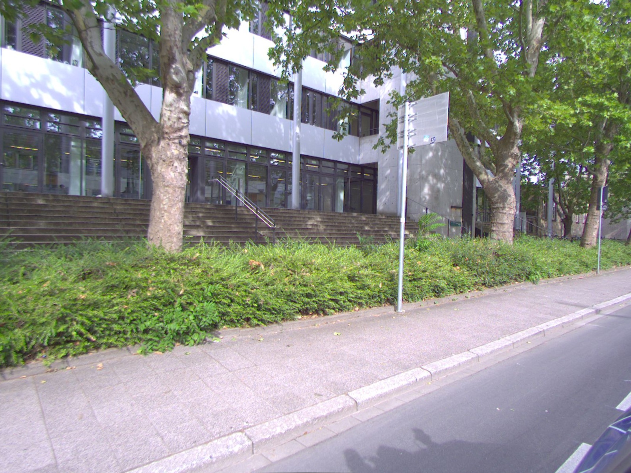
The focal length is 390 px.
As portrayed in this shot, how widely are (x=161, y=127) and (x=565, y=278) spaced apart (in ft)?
41.7

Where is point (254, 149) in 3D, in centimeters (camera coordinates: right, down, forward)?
(-386, -525, 2460)

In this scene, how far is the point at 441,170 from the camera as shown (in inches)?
883

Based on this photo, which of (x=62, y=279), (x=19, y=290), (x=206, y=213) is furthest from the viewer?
(x=206, y=213)

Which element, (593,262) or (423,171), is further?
(423,171)

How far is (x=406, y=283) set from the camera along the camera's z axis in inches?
289

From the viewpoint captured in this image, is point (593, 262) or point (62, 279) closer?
point (62, 279)

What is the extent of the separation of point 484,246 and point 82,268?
843 cm

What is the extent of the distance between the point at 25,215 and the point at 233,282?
762 centimetres

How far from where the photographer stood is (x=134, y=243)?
5482mm

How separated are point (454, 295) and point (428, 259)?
0.89 m

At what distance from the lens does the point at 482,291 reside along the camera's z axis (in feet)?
29.6

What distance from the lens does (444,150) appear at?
22553 millimetres

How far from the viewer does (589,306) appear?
8167 mm

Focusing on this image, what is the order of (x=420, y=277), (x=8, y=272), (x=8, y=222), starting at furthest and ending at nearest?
(x=8, y=222), (x=420, y=277), (x=8, y=272)

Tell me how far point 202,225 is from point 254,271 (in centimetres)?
666

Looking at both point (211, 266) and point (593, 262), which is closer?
point (211, 266)

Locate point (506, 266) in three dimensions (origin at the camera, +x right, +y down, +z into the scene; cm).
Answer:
(445, 67, 922)

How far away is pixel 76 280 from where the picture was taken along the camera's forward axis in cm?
446

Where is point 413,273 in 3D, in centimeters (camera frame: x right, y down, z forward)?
(191, 69, 767)

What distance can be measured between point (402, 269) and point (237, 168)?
14676mm

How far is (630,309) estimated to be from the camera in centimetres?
843

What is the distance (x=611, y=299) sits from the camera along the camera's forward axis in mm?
9027
